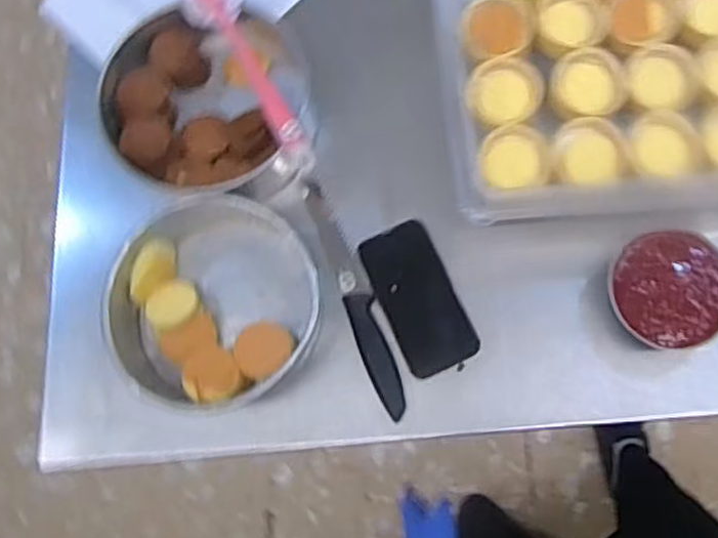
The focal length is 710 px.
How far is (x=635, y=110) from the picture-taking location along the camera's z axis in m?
0.62

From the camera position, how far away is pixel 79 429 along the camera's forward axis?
0.72 meters

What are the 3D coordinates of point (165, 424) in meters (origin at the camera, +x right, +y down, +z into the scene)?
(-0.181, 0.147, 0.729)

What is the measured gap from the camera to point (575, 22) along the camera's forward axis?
25.18 inches

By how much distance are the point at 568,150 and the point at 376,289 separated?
0.749ft

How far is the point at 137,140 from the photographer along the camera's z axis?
717 millimetres

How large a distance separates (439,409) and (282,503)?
2.681 feet

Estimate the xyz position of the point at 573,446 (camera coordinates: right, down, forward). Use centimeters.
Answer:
(41.5, 33.5, 134.1)

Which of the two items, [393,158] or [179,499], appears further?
[179,499]

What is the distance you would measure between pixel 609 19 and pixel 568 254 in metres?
0.23

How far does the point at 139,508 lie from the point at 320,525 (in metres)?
0.34

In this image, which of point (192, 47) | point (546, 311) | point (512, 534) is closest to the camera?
point (546, 311)

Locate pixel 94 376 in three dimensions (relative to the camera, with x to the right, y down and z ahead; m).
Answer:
(-0.250, 0.100, 0.736)

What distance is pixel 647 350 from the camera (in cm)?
66.8

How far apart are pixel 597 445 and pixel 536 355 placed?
0.76m

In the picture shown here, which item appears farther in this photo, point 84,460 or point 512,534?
point 512,534

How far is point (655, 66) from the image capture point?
614 mm

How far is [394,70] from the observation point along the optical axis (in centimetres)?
71.2

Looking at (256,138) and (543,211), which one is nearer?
(543,211)

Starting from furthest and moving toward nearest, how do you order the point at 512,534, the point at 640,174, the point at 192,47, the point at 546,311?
the point at 512,534 > the point at 192,47 > the point at 546,311 > the point at 640,174

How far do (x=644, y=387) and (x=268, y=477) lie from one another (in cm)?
90.1

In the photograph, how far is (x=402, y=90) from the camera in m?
0.71

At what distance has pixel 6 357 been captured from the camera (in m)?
1.55
